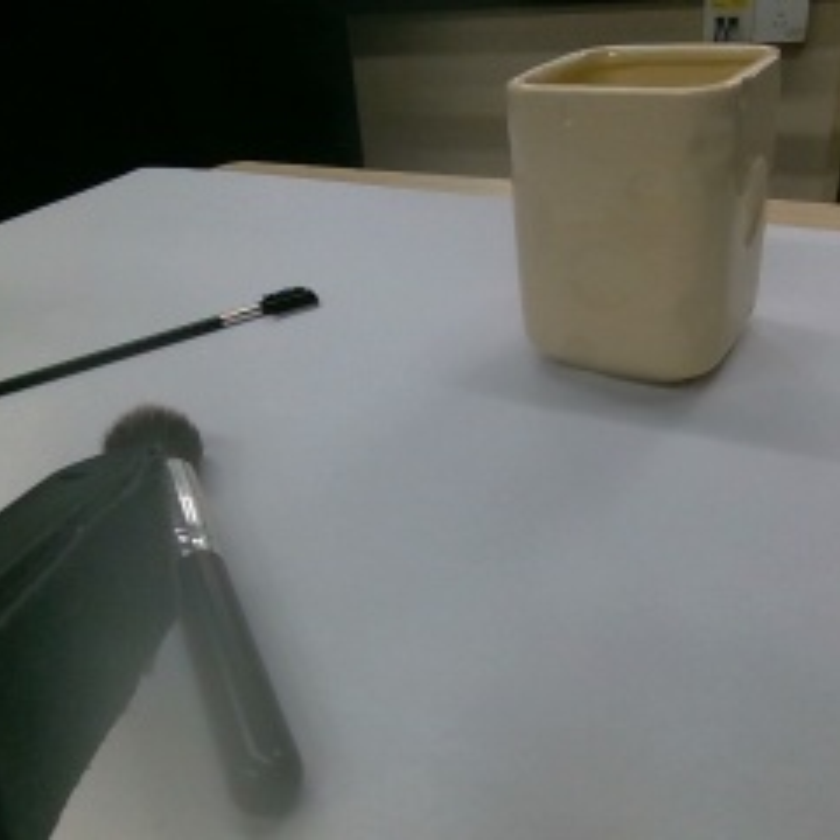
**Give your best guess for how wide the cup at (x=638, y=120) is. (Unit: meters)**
roughly 0.088 m

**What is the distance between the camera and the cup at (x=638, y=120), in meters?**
roughly 0.237 m

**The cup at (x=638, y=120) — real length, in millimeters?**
roughly 134 mm

